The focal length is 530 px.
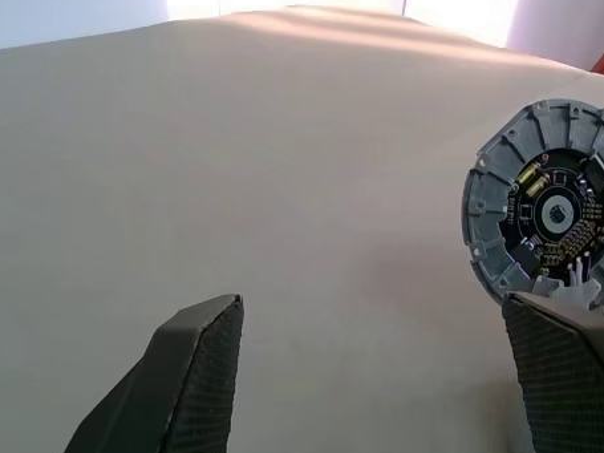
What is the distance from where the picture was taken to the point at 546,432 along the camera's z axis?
0.083 meters

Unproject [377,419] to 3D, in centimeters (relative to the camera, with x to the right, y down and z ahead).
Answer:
(3.0, 7.7, 20.1)

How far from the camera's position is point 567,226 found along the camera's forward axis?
0.712 feet

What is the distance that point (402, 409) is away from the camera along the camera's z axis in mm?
207

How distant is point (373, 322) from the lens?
0.247m

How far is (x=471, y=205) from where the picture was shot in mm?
204

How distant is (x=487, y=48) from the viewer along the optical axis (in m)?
0.726

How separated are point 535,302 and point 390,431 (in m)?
0.124

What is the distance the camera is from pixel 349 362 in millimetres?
226

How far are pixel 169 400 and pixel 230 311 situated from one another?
0.101 ft

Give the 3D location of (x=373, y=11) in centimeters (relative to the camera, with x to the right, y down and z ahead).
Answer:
(11.8, -35.2, 86.8)

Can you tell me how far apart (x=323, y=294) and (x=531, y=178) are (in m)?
0.111

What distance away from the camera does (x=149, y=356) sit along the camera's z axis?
73 millimetres

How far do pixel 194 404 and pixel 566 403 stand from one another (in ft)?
0.183

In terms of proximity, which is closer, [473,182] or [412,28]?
[473,182]

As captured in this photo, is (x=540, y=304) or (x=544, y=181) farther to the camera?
(x=544, y=181)

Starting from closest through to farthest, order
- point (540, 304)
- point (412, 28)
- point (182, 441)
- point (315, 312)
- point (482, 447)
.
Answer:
point (182, 441)
point (540, 304)
point (482, 447)
point (315, 312)
point (412, 28)

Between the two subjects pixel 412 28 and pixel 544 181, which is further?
pixel 412 28

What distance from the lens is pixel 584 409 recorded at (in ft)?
0.232

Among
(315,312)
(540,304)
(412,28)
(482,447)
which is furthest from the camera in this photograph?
(412,28)

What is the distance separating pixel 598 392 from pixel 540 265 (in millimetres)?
158

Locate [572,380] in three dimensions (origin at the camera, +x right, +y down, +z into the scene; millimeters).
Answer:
(40, 23, 74)

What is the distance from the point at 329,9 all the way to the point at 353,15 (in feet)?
0.151
